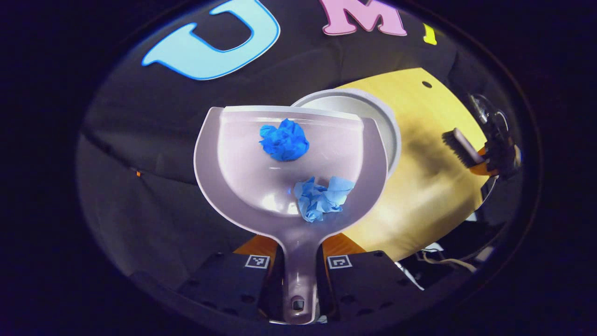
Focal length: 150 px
What is the true 3D distance from the surface at (364,146) to the light blue crumpled paper wad near (322,198)? (Unit: millimetres) Format: JSON
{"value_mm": 91}
I'd like the distance from the camera to the light blue crumpled paper wad near (322,198). (Unit: millimetres) Format: JSON
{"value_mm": 141}
Tell me how far it is between the darker blue crumpled paper ball near (285,139) and the pale lilac plastic dustpan near (242,186). (Unit: millimetres) Format: JSON
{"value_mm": 70}
How far away from the viewer does the darker blue crumpled paper ball near (285,139) sit? (Unit: millimetres) Format: JSON
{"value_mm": 150}
What's the camera-distance offset of the pale lilac plastic dustpan near (242,186) beyond the surface at (263,252)? (Unit: millimetres) Format: JSON
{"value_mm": 56}
Work out how far the surface at (288,145) is from the camera's viewpoint. (Unit: millimetres) Format: JSON
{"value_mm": 150}
